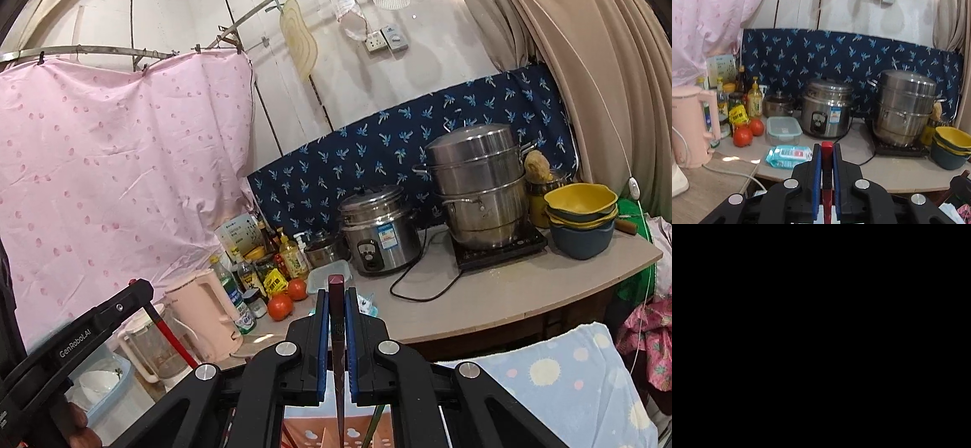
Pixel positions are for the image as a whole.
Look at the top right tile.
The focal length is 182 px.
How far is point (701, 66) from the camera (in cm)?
74.2
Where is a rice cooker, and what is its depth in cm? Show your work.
Pixel: (828, 110)
Opposite edges: (821, 138), (830, 81)
Size in the image = √((830 − 821)² + (138 − 81)²) = 58 px
Actual size ≈ 26.7 cm
Distance = focal length × actual size / size in the image = 182 × 26.7 / 58 = 83.8 cm
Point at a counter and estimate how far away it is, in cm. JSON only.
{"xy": [885, 169], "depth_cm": 66.1}
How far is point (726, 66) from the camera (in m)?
0.919
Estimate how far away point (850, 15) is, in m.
1.056
